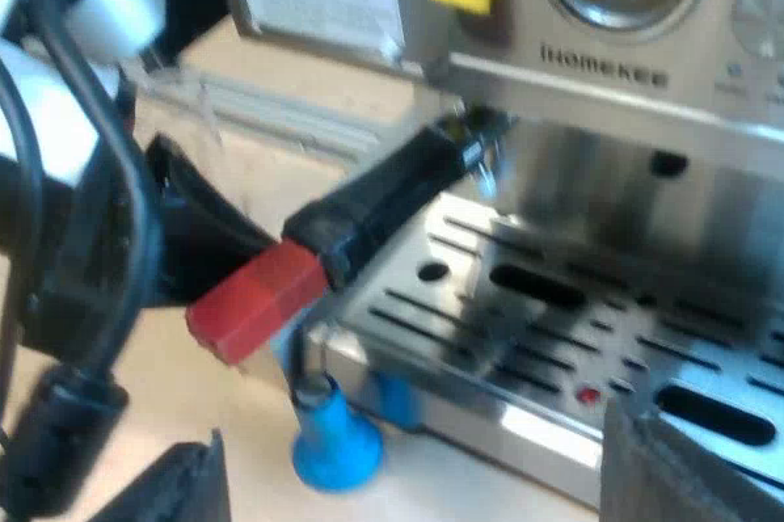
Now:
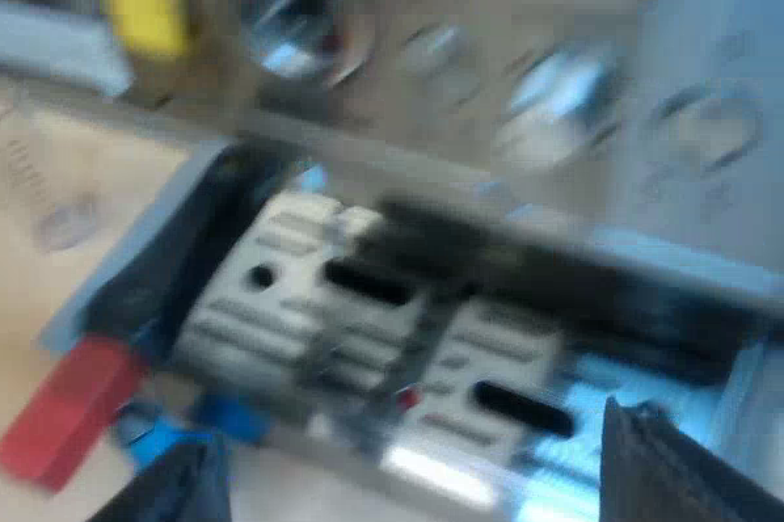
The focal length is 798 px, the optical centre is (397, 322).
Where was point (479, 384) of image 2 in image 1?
[666, 388]
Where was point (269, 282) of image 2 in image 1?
[438, 276]
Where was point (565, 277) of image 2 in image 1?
[752, 292]
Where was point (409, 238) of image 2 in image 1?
[583, 243]
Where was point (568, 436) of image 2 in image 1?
[757, 445]
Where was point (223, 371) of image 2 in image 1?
[390, 354]
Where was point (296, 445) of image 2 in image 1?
[461, 433]
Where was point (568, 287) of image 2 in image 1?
[756, 302]
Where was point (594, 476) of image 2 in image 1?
out of view
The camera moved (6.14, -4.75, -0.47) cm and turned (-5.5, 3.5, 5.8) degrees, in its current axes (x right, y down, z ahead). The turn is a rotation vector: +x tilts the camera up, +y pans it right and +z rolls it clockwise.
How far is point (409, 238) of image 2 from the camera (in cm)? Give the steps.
Match in image 1: (583, 243)
Lens distortion: small
Corrected for the turn = (583, 243) rotated by (5.5, -3.5, -5.8) degrees = (522, 150)
Disparity in x = 522 - 409 = 113 px
Pixels from centre = 522 - 397 = 125 px
Depth = (focal length · move right - pixels from centre · move ahead) / disparity = (798 · 6.14 - 125 · (-0.47)) / 113 = (4899.72 - (-58.75)) / 113 = 4958.47 / 113 = 43.9 cm
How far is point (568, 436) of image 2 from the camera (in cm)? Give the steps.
Match in image 1: (757, 445)
Lens distortion: small
Corrected for the turn = (757, 445) rotated by (5.5, -3.5, -5.8) degrees = (704, 332)
Disparity in x = 704 - 568 = 136 px
Pixels from centre = 704 - 397 = 307 px
Depth = (focal length · move right - pixels from centre · move ahead) / disparity = (798 · 6.14 - 307 · (-0.47)) / 136 = (4899.72 - (-144.29)) / 136 = 5044.01 / 136 = 37.1 cm
